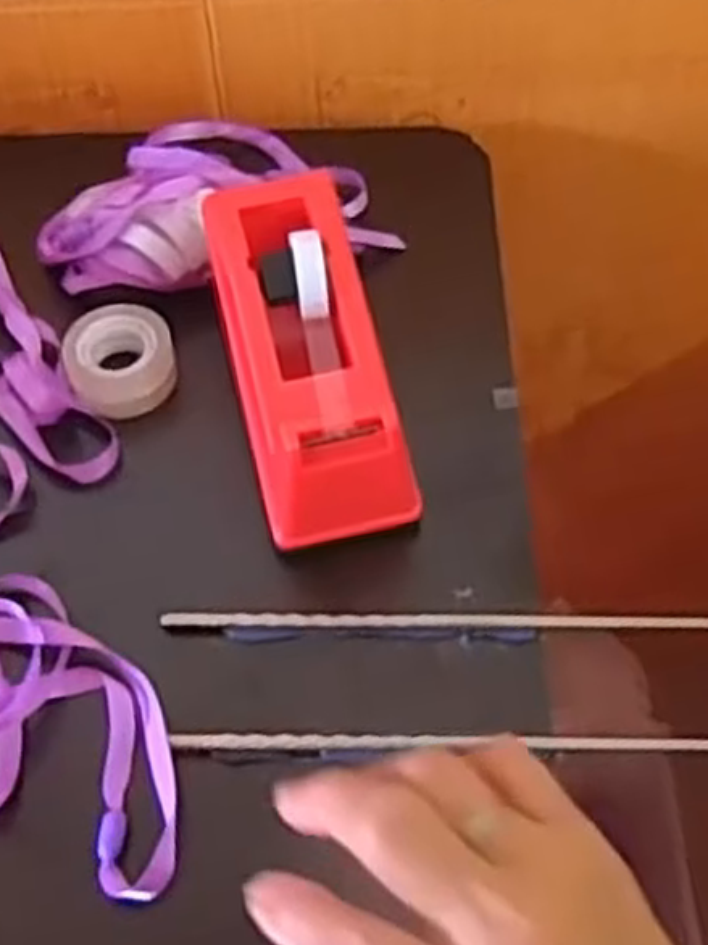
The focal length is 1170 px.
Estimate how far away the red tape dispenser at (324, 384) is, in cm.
49.1
